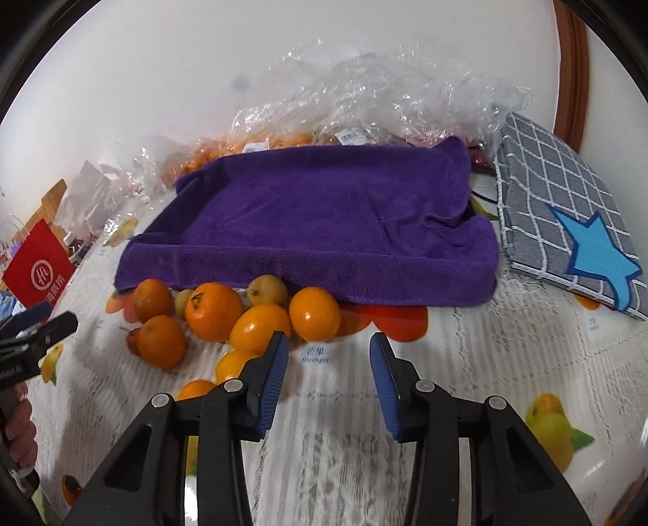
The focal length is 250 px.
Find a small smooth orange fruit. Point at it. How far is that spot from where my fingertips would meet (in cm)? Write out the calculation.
Where the fingertips would meet: at (331, 344), depth ≈ 12.9 cm
Small smooth orange fruit: at (316, 317), depth ≈ 14.9 cm
Ahead = object depth - fingertip depth = 14.9 - 12.9 = 2.0 cm
Right of the fingertips ≈ -0.9 cm
Down from the fingertips ≈ -1.1 cm
Straight-line distance = sqrt(ahead^2 + right^2 + down^2) = sqrt(2.0^2 + (-0.9)^2 + (-1.1)^2) = 2.5 cm
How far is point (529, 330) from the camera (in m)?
0.139
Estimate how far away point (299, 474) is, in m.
0.104
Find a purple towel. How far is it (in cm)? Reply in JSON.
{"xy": [379, 225], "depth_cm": 21.9}
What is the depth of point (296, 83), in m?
0.331
